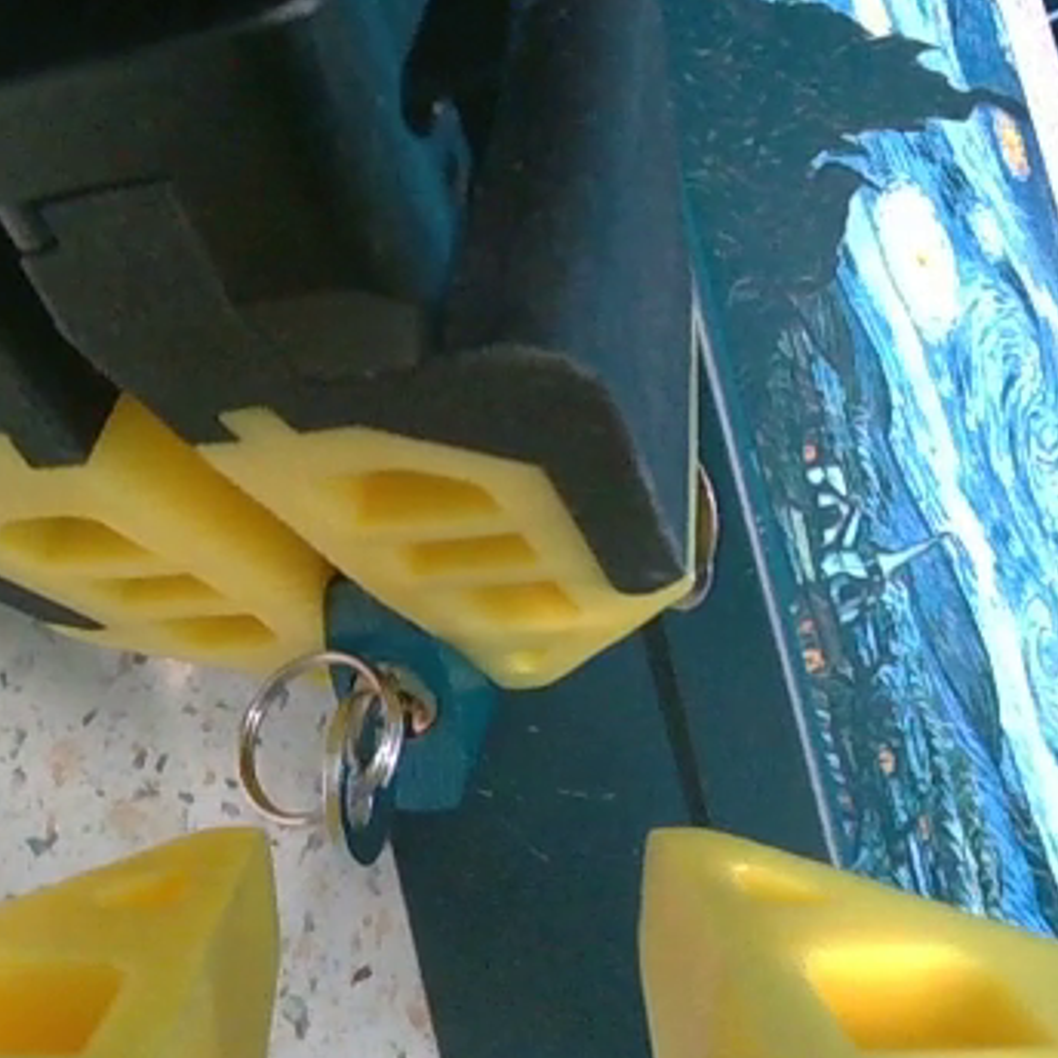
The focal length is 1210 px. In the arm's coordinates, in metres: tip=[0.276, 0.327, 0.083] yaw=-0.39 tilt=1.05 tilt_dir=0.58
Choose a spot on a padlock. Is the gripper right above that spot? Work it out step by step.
Padlock: pixel (404, 711)
Going straight down, the gripper lands at: (36, 879)
Error right in the image ≈ 0.004 m
Error up in the image ≈ 0.015 m
Image right, in the arm's axes = (cos(yaw), sin(yaw)) = (cos(-0.39), sin(-0.39)) = (0.925, -0.380)
Image up, in the arm's axes = (-sin(yaw), cos(yaw)) = (0.380, 0.925)
Move = error right * image right + error up * image up = 0.004 * (0.925, -0.380) + 0.015 * (0.380, 0.925) = (0.009, 0.012) m
Goal = tip + move = (0.276, 0.327) + (0.009, 0.012) = (0.285, 0.339) m
Distance to move = sqrt(0.009^2 + 0.012^2) = 0.015 m
Lined up (within 0.02 m)? 0.015 < 0.02, so yes
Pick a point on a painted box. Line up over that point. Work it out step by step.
Painted box: pixel (930, 459)
Going straight down, the gripper lands at: (36, 879)
Error right in the image ≈ 0.082 m
Error up in the image ≈ 0.052 m
Image right, in the arm's axes = (cos(yaw), sin(yaw)) = (cos(-0.39), sin(-0.39)) = (0.925, -0.380)
Image up, in the arm's axes = (-sin(yaw), cos(yaw)) = (0.380, 0.925)
Move = error right * image right + error up * image up = 0.082 * (0.925, -0.380) + 0.052 * (0.380, 0.925) = (0.096, 0.017) m
Goal = tip + move = (0.276, 0.327) + (0.096, 0.017) = (0.372, 0.344) m
Distance to move = sqrt(0.096^2 + 0.017^2) = 0.097 m
Lined up to begin with (within 0.02 m)? 0.097 >= 0.02, so no
